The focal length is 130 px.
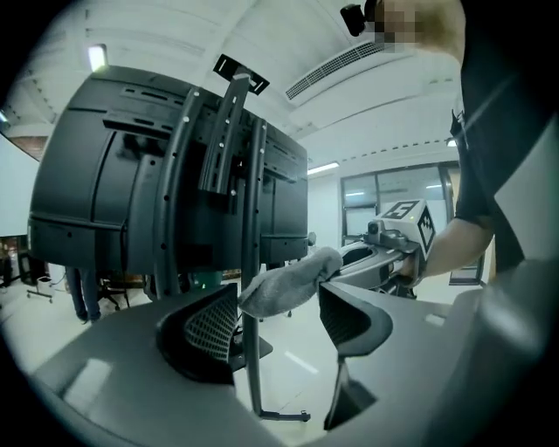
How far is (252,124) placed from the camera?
376 mm

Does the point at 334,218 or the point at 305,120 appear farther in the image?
the point at 334,218

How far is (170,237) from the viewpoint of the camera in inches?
8.53

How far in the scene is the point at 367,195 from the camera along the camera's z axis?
10.126ft

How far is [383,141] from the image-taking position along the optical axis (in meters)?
2.094

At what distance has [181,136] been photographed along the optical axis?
0.718 feet

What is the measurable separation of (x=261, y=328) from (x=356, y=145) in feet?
11.956

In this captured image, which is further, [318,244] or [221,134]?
[318,244]

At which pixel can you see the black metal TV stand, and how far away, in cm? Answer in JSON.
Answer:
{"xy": [251, 219], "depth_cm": 34.9}

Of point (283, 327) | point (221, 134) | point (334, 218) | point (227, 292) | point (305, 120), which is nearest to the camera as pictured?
point (227, 292)

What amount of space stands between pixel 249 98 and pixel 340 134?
1725 millimetres

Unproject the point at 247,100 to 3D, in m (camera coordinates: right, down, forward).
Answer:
(-0.446, -1.709, 1.483)

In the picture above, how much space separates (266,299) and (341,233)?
3709 millimetres

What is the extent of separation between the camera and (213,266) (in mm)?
360

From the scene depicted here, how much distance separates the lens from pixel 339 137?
2.230 meters

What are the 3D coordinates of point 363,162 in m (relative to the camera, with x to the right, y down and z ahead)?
(2.182, -1.475, 2.903)

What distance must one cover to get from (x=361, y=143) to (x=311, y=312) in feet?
10.783

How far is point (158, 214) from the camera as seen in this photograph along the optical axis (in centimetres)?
20.1
